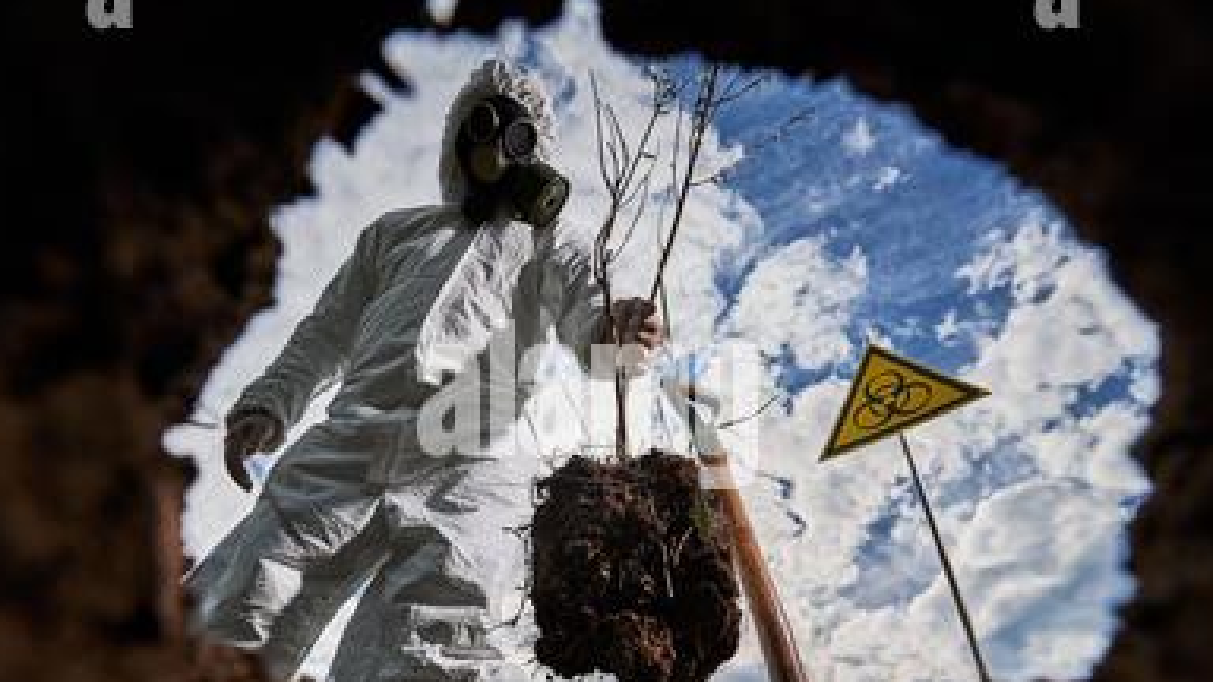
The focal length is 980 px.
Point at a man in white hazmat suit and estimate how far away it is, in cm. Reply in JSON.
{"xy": [409, 453], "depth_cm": 179.4}
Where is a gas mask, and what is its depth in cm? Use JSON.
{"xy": [506, 165], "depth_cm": 212.5}
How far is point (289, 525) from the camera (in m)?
1.722
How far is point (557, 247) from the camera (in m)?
2.091
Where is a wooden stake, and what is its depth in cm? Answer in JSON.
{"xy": [769, 620], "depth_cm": 184.4}
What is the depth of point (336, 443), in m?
1.819
